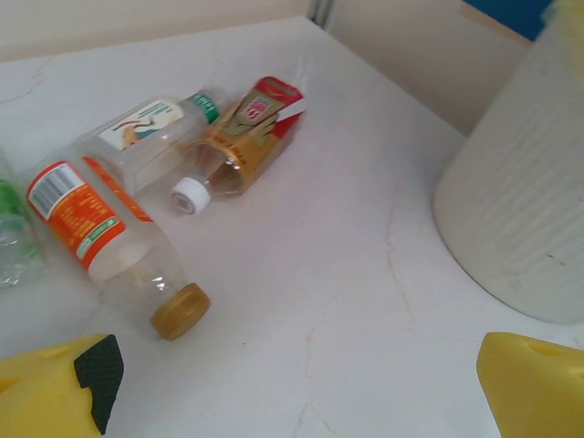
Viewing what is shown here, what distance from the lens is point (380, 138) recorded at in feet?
1.588

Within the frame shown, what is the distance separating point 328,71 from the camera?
0.557m

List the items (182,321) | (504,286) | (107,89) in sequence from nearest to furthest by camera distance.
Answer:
(182,321) < (504,286) < (107,89)

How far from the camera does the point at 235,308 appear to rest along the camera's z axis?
290 millimetres

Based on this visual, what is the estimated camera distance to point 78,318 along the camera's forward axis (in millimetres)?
256

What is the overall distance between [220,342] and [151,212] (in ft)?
0.442

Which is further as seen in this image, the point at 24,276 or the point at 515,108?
the point at 515,108

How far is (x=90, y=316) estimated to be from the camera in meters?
0.259

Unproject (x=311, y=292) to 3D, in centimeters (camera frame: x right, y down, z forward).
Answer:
(1.7, 6.5, 31.6)

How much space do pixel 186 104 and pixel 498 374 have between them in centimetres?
33.6

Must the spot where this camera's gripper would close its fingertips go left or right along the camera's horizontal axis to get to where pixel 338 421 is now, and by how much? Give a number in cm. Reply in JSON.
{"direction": "right", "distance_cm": 3.1}

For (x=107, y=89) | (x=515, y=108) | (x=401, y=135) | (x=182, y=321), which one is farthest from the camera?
(x=401, y=135)

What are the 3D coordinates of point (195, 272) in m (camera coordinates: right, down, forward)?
(-0.081, 0.045, 0.300)

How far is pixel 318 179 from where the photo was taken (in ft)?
1.330

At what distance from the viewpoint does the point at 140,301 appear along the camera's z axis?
0.823 feet

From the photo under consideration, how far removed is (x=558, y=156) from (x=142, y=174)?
12.87 inches

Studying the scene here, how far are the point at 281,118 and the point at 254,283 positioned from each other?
164 millimetres

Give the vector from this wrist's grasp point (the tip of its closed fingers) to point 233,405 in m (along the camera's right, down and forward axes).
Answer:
(-0.043, 0.095, 0.153)

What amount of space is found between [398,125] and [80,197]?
1.371 feet

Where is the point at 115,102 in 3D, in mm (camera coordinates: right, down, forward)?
(-197, -129, 397)

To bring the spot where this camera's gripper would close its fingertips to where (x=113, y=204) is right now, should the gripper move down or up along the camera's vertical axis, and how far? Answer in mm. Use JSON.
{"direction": "up", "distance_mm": 45}

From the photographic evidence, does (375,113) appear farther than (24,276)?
Yes

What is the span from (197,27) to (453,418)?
583 mm

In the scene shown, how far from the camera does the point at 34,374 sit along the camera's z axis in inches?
2.74

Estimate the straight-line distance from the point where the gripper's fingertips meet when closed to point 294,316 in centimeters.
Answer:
21.0

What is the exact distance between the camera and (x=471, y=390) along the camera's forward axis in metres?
0.295

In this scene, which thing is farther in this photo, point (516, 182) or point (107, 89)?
point (107, 89)
